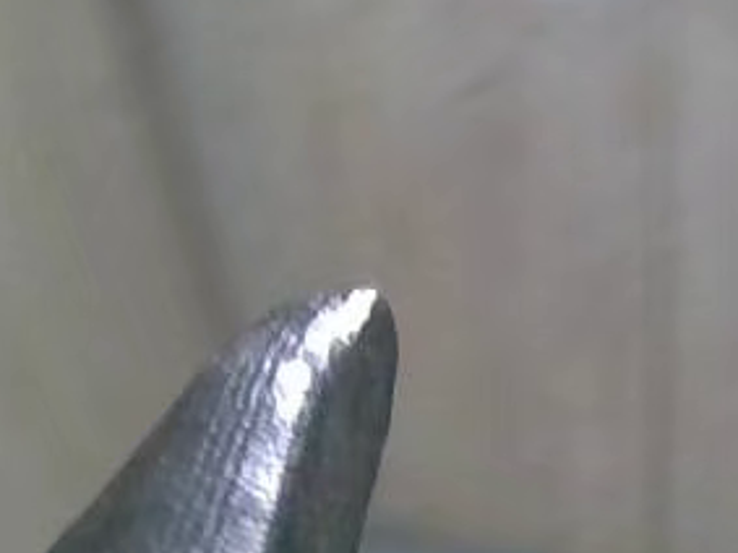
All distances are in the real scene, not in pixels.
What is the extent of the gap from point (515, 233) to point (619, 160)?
0.370 ft

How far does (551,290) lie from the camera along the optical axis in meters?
0.809

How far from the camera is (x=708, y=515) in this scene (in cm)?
87.3

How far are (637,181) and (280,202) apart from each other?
30.9cm

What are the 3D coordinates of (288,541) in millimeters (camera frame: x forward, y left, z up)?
(67, 5, -16)

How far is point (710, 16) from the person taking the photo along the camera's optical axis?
2.027 ft

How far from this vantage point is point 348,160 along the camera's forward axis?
834mm

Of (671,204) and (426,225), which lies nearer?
(671,204)

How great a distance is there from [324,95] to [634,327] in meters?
0.296

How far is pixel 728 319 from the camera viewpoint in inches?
29.46

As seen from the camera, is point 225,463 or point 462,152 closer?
point 225,463

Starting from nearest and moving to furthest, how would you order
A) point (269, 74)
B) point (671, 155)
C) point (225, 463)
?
1. point (225, 463)
2. point (671, 155)
3. point (269, 74)

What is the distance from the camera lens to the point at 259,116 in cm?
85.1

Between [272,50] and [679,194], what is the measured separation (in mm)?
325

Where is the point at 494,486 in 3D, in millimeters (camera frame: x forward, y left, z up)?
(972, -115, -194)

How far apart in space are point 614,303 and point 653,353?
0.171 ft

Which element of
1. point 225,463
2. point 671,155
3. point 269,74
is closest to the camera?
point 225,463

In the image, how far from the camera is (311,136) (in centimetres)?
83.8

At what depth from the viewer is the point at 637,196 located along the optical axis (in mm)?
724

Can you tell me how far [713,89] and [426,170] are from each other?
23.9 centimetres

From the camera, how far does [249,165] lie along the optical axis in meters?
0.883

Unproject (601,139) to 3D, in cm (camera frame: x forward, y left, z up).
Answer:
(71.1, -15.9, 9.4)
